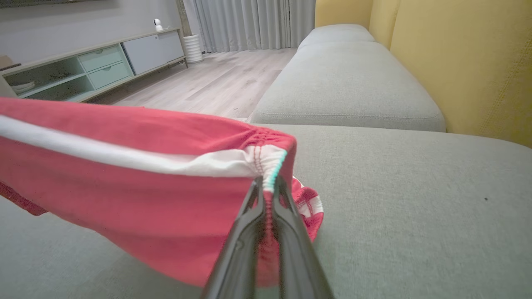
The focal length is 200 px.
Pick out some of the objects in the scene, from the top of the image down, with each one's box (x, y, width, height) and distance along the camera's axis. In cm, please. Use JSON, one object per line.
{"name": "gray curtain", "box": [194, 0, 121, 52], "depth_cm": 347.2}
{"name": "gray yellow sofa", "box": [0, 0, 532, 299], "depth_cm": 52.3}
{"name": "TV cabinet", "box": [0, 28, 186, 74], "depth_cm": 167.1}
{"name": "white plant pot", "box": [183, 34, 20, 29], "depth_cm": 305.5}

